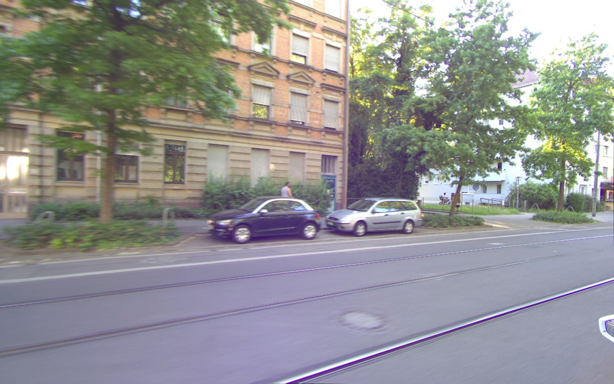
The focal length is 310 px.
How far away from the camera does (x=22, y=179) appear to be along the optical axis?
488 inches

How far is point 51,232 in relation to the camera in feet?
27.2

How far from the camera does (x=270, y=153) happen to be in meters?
17.6

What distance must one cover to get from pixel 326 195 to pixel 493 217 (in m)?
12.3

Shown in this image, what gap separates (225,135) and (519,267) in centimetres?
1375

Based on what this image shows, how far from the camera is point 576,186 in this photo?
3973 centimetres

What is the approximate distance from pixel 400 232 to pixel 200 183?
975 centimetres

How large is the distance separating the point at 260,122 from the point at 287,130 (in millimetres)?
1637

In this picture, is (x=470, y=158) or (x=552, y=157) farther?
(x=552, y=157)

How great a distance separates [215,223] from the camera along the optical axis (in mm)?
10087

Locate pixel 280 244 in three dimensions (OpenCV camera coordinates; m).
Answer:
(-0.86, 1.45, 9.49)

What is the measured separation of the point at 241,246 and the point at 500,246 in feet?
25.7

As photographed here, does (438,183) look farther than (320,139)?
Yes

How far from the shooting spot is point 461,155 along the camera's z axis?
15.6 metres

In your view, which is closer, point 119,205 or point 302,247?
point 302,247

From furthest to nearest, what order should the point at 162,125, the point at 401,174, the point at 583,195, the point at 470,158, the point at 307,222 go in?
the point at 583,195 → the point at 401,174 → the point at 470,158 → the point at 162,125 → the point at 307,222

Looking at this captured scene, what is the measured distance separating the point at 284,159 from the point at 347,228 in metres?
7.15

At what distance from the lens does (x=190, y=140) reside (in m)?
15.3

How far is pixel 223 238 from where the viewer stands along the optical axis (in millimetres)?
10172

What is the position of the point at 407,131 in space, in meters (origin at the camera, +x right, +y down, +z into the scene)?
(4.87, -2.97, 15.53)

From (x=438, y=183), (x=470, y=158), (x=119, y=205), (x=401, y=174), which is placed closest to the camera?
(x=119, y=205)

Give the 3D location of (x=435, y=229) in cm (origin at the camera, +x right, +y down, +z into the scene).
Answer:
(585, 156, 1456)

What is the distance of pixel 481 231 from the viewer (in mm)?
13662
